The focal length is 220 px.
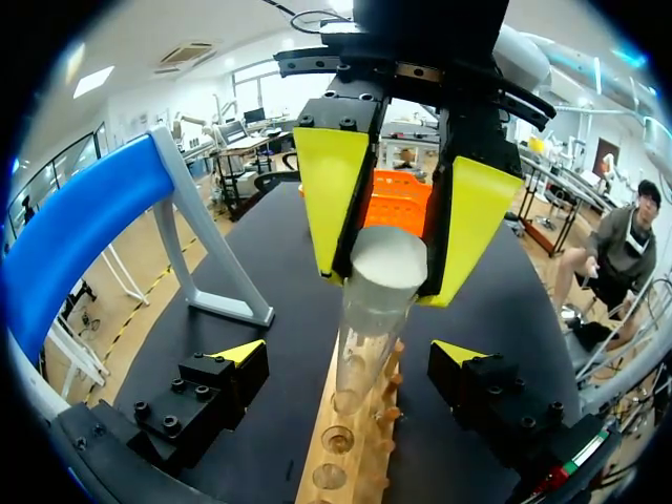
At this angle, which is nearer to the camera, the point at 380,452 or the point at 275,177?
the point at 380,452

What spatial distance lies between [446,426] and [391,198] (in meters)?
0.352

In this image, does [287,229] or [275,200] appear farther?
[275,200]

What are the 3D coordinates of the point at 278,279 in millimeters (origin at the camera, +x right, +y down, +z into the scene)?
(-111, 28, 349)

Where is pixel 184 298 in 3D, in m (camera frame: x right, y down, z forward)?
(-0.288, 0.063, 0.313)

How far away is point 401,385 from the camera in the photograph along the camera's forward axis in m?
0.218

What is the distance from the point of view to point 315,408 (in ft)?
0.658

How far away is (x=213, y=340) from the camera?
25.8 cm

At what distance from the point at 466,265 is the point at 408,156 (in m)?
3.697

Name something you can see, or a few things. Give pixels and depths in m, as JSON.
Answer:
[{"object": "rack", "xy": [362, 453], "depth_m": 0.150}]

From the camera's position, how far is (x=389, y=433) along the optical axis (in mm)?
166

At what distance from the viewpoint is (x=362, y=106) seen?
0.078 metres

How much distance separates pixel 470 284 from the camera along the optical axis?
1.092ft

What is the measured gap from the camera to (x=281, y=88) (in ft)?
13.275

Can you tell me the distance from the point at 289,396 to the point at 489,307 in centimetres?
31.0

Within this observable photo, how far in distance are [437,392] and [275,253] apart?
0.345 meters

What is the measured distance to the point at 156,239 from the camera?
192.3cm
